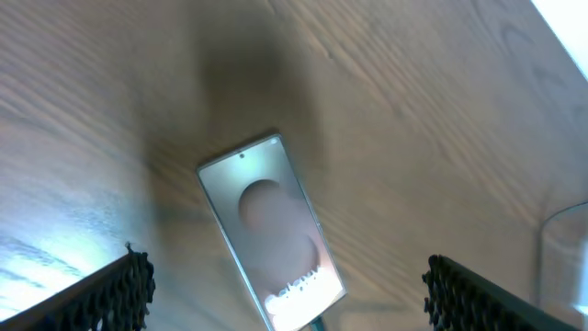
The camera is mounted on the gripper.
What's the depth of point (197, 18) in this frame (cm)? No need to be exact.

24 centimetres

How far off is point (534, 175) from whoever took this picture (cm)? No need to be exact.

46 centimetres

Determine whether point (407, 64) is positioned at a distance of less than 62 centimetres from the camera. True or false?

true

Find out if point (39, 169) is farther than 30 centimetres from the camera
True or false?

false

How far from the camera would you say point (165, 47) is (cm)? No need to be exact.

23 centimetres

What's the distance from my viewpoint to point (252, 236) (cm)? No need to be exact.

25 centimetres

